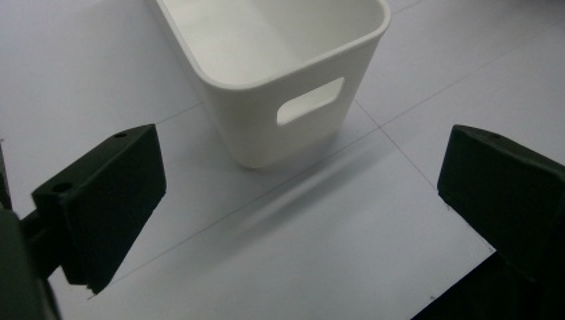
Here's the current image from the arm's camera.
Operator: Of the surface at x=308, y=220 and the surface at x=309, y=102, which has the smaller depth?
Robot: surface at x=308, y=220
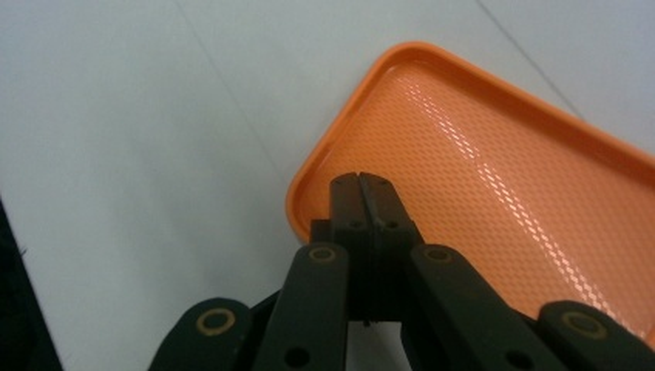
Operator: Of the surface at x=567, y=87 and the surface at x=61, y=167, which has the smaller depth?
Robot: surface at x=567, y=87
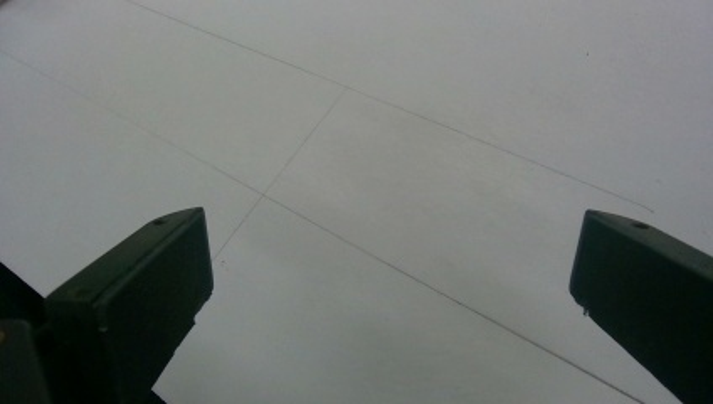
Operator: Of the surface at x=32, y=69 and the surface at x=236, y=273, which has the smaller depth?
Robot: surface at x=236, y=273
